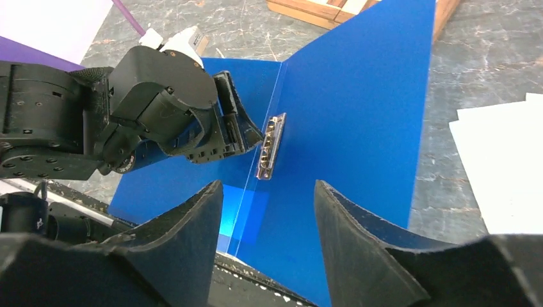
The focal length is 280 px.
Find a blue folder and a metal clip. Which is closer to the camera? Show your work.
Blue folder: at (346, 87), depth ≈ 30.5 cm
Metal clip: at (276, 121), depth ≈ 39.3 cm
Comparison: 30.5 < 39.3
Closer: blue folder
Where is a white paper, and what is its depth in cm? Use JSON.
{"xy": [55, 25], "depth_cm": 62.5}
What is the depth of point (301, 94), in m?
0.377
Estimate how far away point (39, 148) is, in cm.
18.7
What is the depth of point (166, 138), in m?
0.229
